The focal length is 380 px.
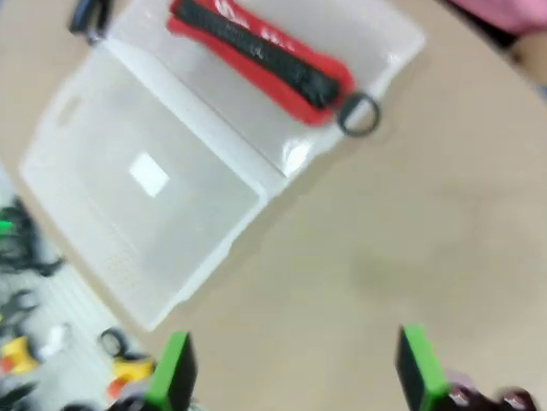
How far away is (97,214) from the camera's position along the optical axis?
1.613 feet

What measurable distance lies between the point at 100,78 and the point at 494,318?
1.856ft

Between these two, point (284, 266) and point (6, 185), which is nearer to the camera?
point (284, 266)

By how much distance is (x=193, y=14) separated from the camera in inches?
12.90

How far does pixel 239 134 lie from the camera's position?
43.0 cm

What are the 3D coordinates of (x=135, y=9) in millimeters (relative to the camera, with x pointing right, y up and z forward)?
(-167, 236, 397)

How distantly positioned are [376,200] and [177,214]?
24.0 cm

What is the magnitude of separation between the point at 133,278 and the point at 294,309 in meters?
0.20

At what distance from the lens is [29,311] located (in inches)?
29.32

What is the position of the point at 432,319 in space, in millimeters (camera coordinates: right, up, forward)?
(181, -128, 394)

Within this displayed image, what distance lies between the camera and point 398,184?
1.298ft

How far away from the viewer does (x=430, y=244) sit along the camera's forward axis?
15.37 inches

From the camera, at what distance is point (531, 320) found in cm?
36.1

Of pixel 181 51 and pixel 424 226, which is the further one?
pixel 181 51

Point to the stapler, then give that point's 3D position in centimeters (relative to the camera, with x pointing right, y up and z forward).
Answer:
[92, 1], at (-25.4, 28.7, 43.8)

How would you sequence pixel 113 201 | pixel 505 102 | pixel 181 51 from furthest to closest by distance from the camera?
pixel 113 201
pixel 181 51
pixel 505 102

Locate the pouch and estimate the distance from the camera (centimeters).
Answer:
[259,48], 31.7 centimeters

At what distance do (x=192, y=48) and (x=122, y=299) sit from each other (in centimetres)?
31.5

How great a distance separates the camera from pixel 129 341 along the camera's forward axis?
67.3 centimetres
